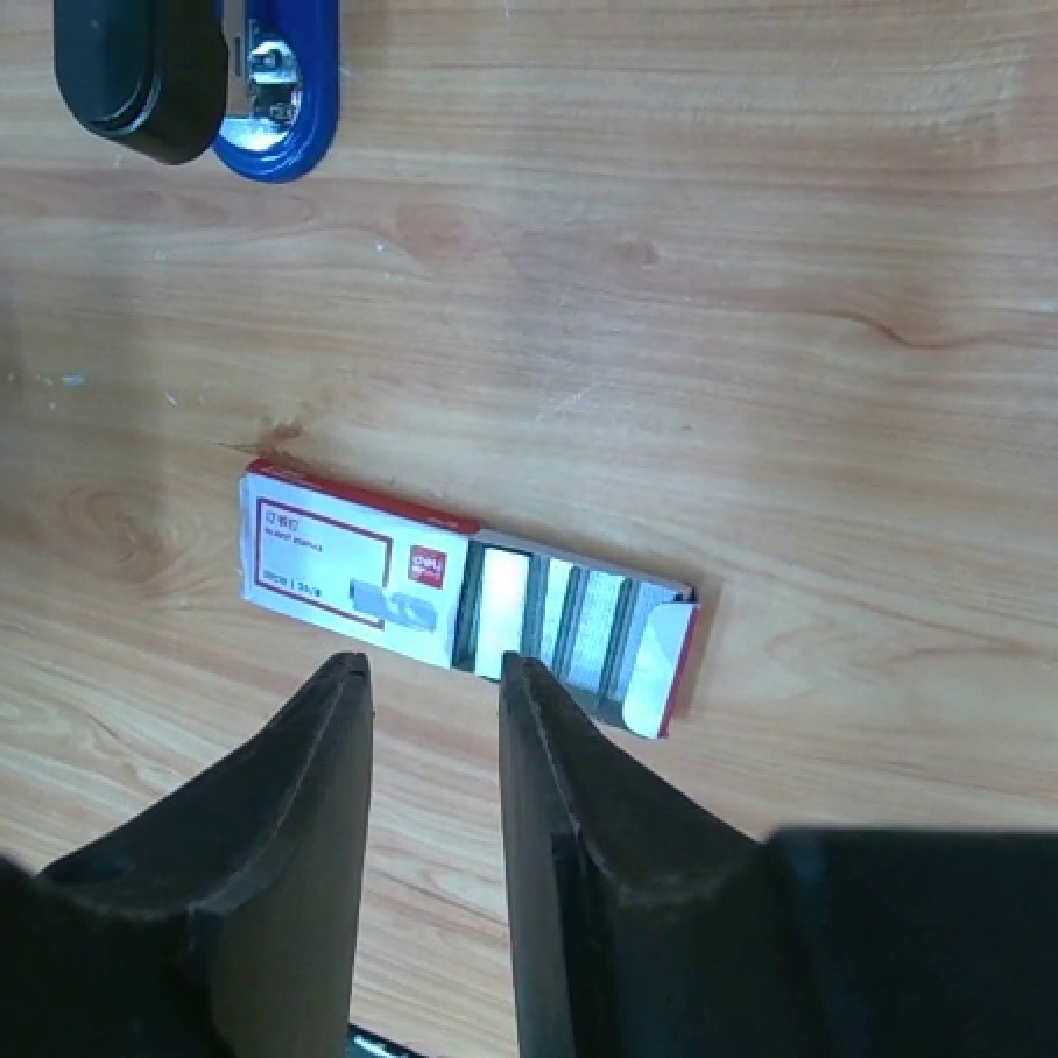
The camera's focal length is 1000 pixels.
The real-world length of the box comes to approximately 12.3 cm.
